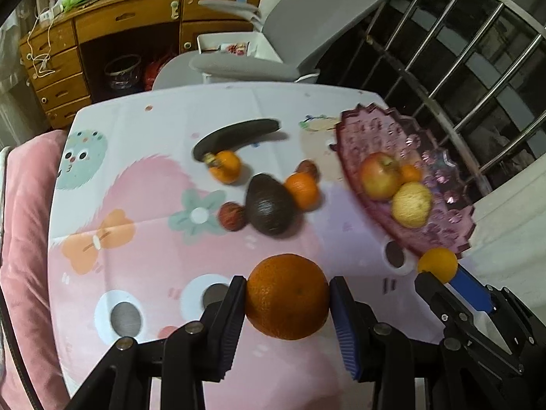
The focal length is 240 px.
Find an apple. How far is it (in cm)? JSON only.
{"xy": [380, 176], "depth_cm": 30.1}
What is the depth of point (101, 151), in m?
0.272
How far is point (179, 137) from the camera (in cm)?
31.4
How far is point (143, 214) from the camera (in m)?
0.258
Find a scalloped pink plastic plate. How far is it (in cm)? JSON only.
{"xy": [367, 129], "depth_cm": 36.2}
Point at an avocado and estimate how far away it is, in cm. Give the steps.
Pixel: (270, 205)
Opposite edges: (247, 190), (291, 223)
Span in the image = √((291 - 247)² + (223 - 190)²) = 55 px
Physical span ≈ 6.0 cm
Depth = focal length · physical span / span in the image = 240 · 6.0 / 55 = 26.2 cm
